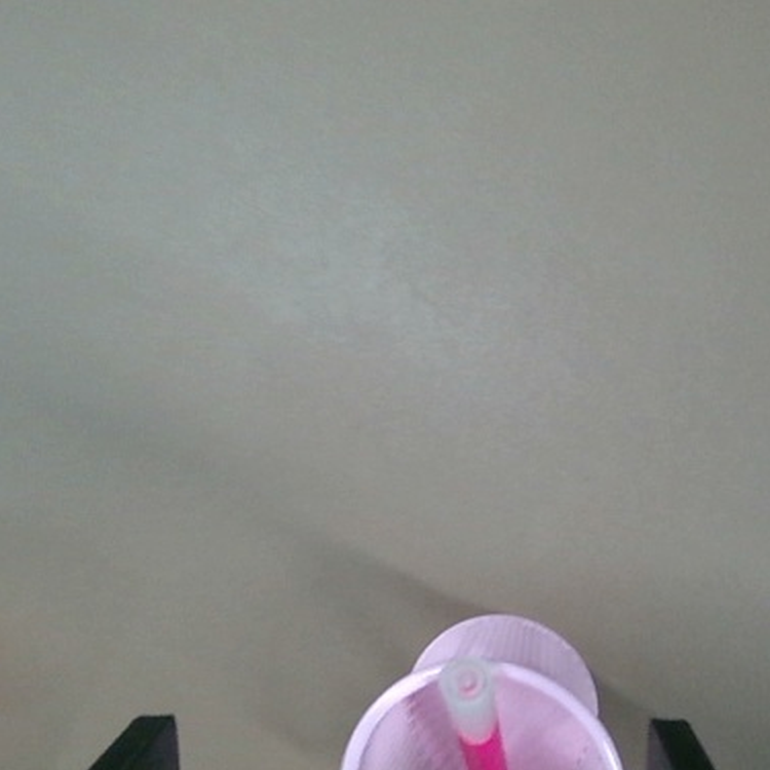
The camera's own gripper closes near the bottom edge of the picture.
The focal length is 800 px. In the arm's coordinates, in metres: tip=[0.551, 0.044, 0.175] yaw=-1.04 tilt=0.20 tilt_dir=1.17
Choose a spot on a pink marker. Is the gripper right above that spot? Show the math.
Pink marker: pixel (465, 682)
Where the gripper would land: (457, 696)
Offset right in the picture: about 0.002 m
Offset up in the picture: about 0.003 m
Picture right, in the arm's axes = (cos(yaw), sin(yaw)) = (cos(-1.04), sin(-1.04)) = (0.506, -0.862)
Picture up, in the arm's axes = (-sin(yaw), cos(yaw)) = (0.862, 0.506)
Move = offset right * picture right + offset up * picture up = 0.002 * (0.506, -0.862) + 0.003 * (0.862, 0.506) = (0.004, 0.000) m
New position = tip + move = (0.551, 0.044) + (0.004, 0.000) = (0.555, 0.044) m
Distance to move = sqrt(0.004^2 + 0.000^2) = 0.004 m
Lined up (within 0.02 m)? 0.004 < 0.02, so yes
